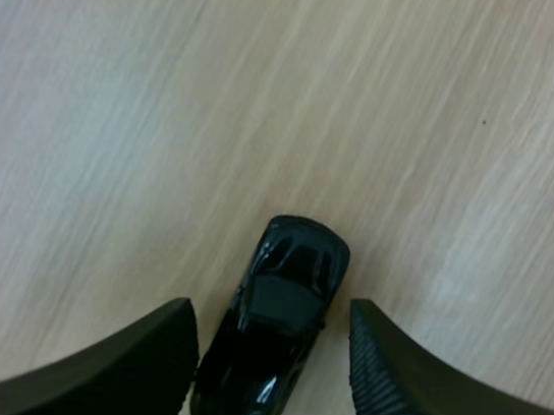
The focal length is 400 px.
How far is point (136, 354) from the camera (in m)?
0.09
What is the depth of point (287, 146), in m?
0.13
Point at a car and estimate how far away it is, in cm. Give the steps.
Pixel: (250, 369)
Endpoints: (229, 309), (311, 349)
Size in pixels = √((311 − 229)² + (349 − 309)²) = 91 px
Physical size ≈ 2.7 cm
Distance from the camera = focal length × physical size ÷ size in pixels = 400 × 2.7 ÷ 91 = 11.9 cm
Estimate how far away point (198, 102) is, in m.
0.13
